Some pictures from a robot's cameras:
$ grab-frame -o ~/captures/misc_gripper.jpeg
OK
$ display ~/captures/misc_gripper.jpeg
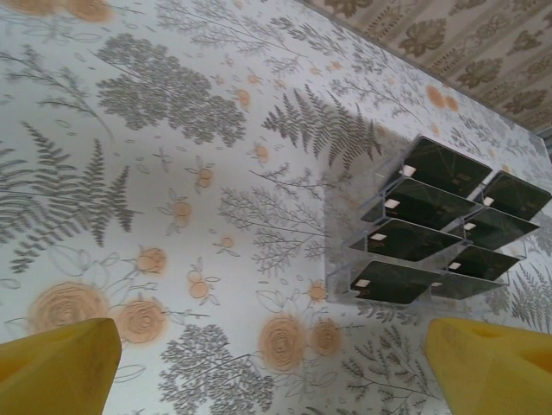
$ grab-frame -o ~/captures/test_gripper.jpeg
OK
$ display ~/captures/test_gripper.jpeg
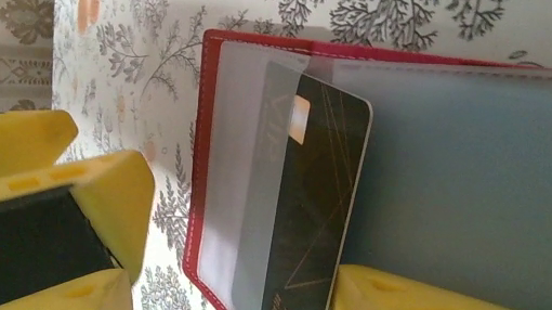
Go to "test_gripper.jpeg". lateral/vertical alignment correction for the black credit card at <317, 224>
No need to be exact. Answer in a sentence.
20 millimetres right and 7 millimetres up should do it.
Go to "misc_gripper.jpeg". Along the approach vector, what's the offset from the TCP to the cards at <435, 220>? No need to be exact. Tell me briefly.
191 millimetres along the approach axis.
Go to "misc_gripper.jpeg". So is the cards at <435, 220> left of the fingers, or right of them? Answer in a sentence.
For the cards at <435, 220>, it's right.
